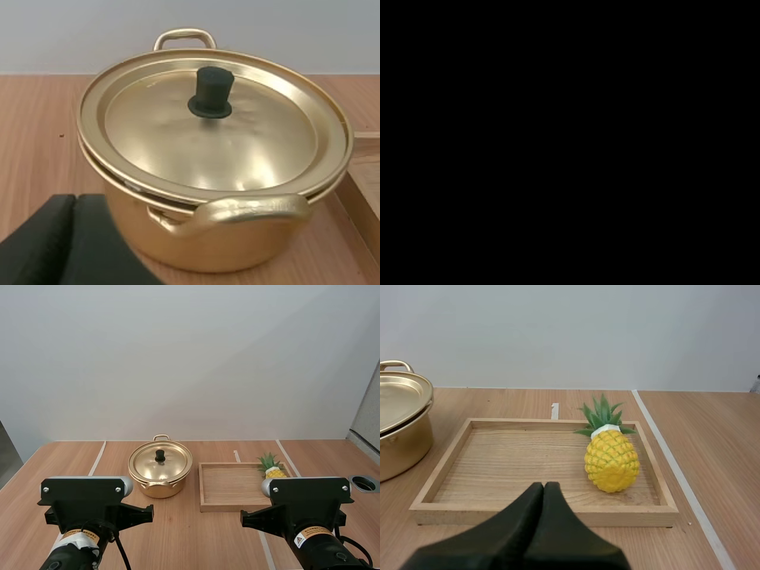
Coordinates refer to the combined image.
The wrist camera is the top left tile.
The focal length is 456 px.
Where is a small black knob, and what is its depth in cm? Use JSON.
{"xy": [212, 92], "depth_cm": 27.7}
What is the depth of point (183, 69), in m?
0.354
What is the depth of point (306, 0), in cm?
46.3
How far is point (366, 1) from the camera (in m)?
0.464
